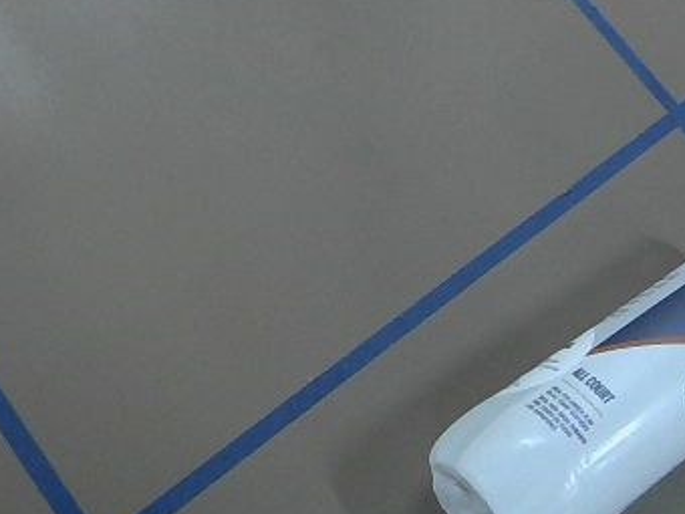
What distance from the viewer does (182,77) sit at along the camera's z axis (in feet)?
1.606

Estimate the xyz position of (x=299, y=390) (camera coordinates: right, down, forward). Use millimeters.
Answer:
(-21, 65, 460)

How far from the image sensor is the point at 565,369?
0.435 metres

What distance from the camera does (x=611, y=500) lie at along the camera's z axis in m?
0.421

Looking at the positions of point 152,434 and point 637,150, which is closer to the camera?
point 152,434

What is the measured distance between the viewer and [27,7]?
48.0 centimetres

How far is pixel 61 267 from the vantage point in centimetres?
44.8

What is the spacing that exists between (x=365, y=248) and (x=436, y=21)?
147 mm

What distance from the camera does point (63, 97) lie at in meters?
0.471

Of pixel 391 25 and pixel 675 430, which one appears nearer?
pixel 675 430

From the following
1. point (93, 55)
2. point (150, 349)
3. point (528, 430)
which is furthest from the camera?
point (93, 55)

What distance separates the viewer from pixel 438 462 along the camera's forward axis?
42.1 cm

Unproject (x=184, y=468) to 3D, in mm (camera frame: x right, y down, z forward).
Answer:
(-73, 98, 437)

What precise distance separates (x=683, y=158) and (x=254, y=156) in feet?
0.837

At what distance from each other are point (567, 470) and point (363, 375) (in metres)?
0.110

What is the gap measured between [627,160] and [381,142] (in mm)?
148

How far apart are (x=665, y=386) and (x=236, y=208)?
0.223m

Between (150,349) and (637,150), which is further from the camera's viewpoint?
(637,150)

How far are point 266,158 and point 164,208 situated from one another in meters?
0.061

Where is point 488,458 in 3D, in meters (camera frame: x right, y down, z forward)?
(0.063, 0.087, 0.409)

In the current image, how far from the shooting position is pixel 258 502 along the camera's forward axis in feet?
1.446

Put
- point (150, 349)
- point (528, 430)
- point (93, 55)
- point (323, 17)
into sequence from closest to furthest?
point (528, 430) → point (150, 349) → point (93, 55) → point (323, 17)

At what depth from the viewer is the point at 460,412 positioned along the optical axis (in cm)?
47.6
